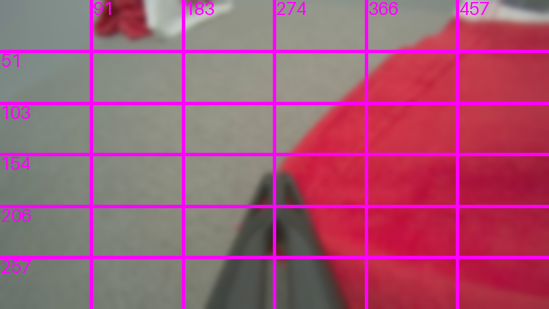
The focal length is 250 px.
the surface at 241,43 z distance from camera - 25.6 centimetres.
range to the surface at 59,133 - 22.0 centimetres.
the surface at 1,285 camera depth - 14.0 centimetres.
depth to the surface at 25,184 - 18.8 centimetres.
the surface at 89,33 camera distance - 73.2 centimetres.
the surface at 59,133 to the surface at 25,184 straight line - 5.4 centimetres.
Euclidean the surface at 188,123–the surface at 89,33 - 82.2 centimetres.
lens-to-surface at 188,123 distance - 18.4 centimetres.
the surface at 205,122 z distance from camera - 18.1 centimetres.
